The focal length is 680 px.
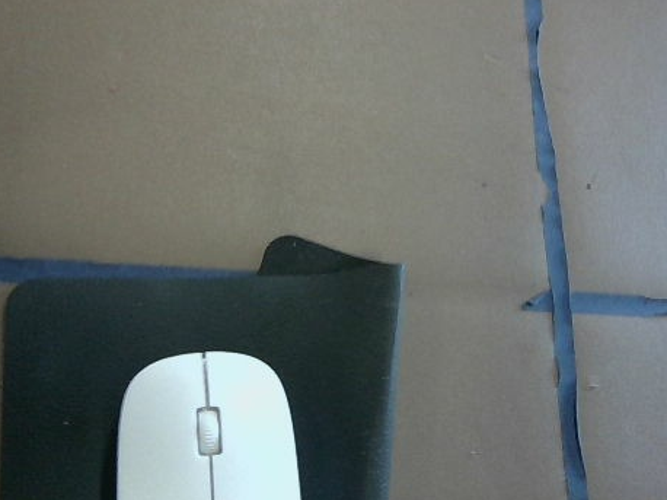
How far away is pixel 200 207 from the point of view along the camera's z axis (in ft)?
0.873

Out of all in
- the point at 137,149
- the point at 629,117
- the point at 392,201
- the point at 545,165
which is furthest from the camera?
the point at 629,117

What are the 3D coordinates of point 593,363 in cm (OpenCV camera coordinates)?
(11.4, 5.0, 29.4)

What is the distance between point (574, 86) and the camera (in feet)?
1.098

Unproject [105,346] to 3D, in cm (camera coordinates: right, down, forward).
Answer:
(-8.0, 3.4, 24.0)

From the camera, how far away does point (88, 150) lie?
261 mm

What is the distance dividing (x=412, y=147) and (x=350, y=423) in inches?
4.88

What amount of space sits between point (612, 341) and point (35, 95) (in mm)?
261

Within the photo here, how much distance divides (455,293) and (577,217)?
7.6 centimetres

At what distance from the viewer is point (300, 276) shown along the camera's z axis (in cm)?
26.6

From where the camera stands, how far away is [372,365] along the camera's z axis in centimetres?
25.2

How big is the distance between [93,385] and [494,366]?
157 millimetres

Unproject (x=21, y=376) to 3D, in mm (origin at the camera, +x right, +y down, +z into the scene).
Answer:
(-106, 43, 230)

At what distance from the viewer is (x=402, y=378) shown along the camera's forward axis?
26.9cm

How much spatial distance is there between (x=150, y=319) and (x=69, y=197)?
2.19 inches

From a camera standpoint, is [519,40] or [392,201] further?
[519,40]

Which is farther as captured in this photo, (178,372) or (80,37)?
(80,37)

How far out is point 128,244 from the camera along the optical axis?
0.255 m

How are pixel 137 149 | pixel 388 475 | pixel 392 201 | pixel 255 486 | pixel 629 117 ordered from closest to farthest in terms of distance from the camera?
pixel 255 486, pixel 388 475, pixel 137 149, pixel 392 201, pixel 629 117

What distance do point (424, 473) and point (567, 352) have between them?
3.33 inches

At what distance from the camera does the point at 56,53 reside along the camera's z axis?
0.879 feet

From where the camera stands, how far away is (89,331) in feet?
0.786

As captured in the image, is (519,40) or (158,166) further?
(519,40)
